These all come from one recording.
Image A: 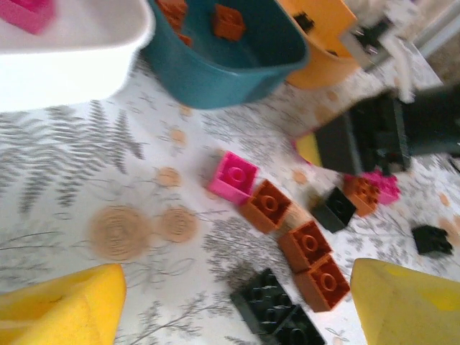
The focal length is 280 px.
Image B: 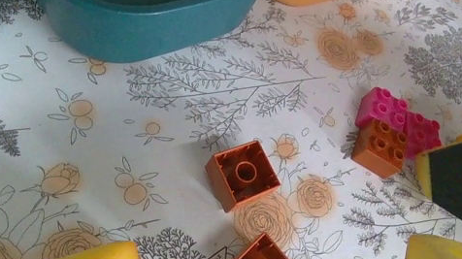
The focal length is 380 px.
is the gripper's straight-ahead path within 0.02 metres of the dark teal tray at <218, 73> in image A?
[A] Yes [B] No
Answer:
B
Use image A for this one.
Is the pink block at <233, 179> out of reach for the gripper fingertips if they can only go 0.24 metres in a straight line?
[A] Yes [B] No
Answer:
B
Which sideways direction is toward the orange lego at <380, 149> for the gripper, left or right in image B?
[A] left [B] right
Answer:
B
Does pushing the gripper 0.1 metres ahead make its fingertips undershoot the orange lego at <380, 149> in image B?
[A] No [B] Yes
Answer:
B
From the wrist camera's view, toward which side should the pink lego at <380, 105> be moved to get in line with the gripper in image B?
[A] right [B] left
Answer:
B
